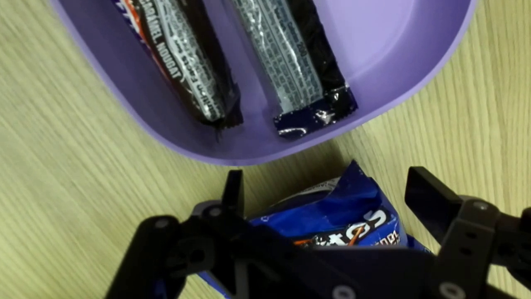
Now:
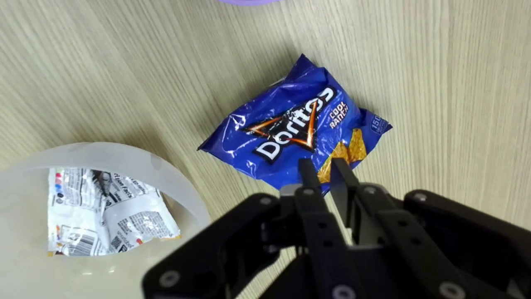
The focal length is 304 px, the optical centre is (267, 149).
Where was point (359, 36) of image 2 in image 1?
[391, 166]
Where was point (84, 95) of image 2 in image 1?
[47, 266]
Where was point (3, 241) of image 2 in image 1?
out of view
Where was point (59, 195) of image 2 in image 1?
out of view
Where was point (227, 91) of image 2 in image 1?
hidden
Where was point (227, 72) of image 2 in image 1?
hidden
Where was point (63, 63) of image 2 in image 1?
[18, 235]
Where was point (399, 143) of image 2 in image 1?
hidden
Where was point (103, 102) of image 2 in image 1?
[72, 271]
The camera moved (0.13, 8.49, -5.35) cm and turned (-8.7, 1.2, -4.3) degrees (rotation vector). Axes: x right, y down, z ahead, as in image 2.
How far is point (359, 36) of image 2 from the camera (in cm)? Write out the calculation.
Match in image 1: (391, 166)
Lens distortion: small
With the camera's turn undone = (391, 166) rotated by (8.7, -1.2, 4.3) degrees = (384, 129)
Disparity in y = 129 − 36 = 93 px
Pixels from centre = 129 − 149 = -20 px
Depth = (focal length × move down − pixels from centre × move ahead) ÷ disparity = (304 × 8.49 − (-20) × (-5.35)) ÷ 93 = (2580.96 − 107) ÷ 93 = 2473.96 ÷ 93 = 26.6 cm
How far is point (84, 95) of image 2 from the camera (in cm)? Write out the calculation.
Match in image 1: (47, 266)
Lens distortion: small
With the camera's turn undone = (47, 266) rotated by (8.7, -1.2, 4.3) degrees = (40, 201)
Disparity in y = 201 − 95 = 106 px
Pixels from centre = 201 − 149 = 52 px
Depth = (focal length × move down − pixels from centre × move ahead) ÷ disparity = (304 × 8.49 − 52 × (-5.35)) ÷ 106 = (2580.96 − (-278.2)) ÷ 106 = 2859.16 ÷ 106 = 27.0 cm
